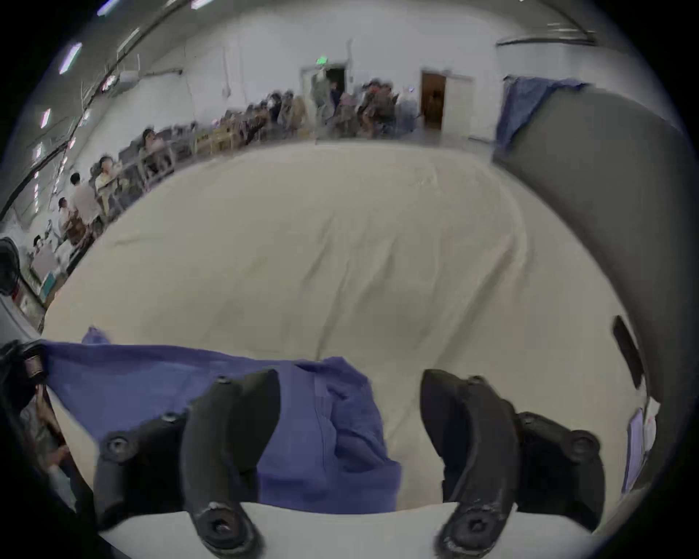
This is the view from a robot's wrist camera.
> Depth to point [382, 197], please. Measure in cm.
roughly 43.3 cm
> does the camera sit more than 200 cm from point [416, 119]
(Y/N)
Y
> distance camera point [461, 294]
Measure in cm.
roughly 24.4 cm
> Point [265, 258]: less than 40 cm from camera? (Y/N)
Y
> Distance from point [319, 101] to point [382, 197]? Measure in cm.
roughly 354.7 cm
